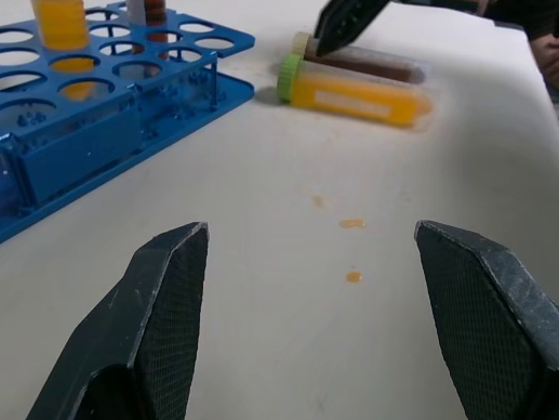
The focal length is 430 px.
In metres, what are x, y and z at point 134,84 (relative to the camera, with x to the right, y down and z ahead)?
(-0.078, -0.067, 0.226)

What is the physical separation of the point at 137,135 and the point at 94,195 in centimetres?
4.2

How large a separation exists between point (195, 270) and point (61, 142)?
0.141m

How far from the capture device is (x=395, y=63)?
34.9 cm

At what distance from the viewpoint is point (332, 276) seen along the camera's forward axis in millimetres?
191

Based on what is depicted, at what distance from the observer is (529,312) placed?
65mm

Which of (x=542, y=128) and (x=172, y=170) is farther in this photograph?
(x=542, y=128)

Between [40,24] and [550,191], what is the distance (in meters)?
0.325

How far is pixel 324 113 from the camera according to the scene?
1.039 feet

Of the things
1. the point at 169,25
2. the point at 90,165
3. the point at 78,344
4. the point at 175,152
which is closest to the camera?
the point at 78,344

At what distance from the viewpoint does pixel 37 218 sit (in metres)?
0.201

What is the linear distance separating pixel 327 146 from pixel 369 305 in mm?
130

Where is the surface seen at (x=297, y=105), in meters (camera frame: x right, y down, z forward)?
(0.014, -0.079, 0.322)

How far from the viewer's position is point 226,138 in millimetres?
279

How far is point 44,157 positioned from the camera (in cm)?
19.2

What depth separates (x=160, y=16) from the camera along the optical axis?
0.304 metres

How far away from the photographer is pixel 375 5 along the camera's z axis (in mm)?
306

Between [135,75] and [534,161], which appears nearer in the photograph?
[135,75]

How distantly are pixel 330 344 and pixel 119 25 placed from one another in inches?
10.42

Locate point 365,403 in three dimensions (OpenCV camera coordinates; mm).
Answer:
(29, 65, 145)

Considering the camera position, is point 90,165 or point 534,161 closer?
point 90,165

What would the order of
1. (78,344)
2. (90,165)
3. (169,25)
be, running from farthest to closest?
(169,25) > (90,165) > (78,344)

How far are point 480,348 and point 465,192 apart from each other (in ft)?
0.646
